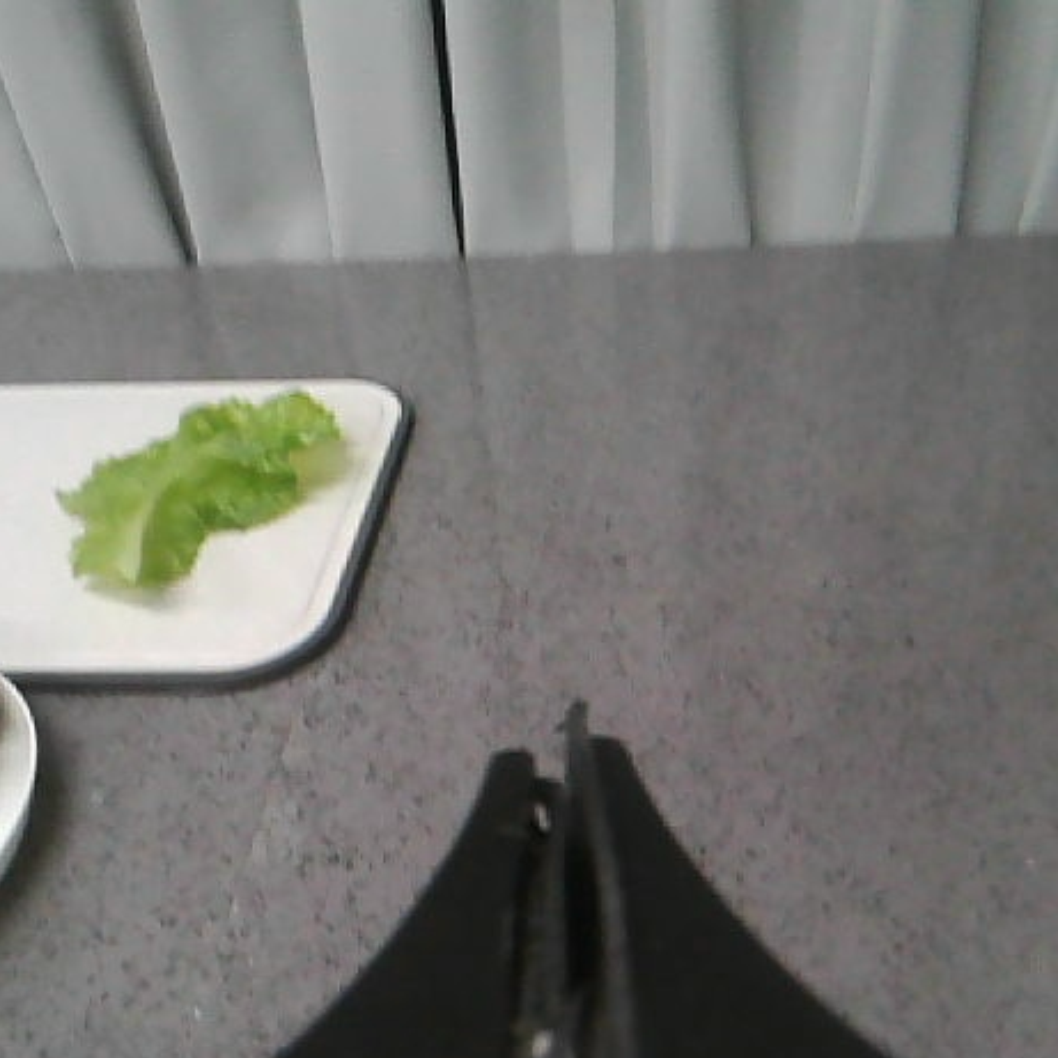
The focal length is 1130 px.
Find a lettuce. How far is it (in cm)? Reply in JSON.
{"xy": [191, 483], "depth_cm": 52.6}
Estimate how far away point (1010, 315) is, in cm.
66.0
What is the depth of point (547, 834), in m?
0.094
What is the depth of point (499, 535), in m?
0.516
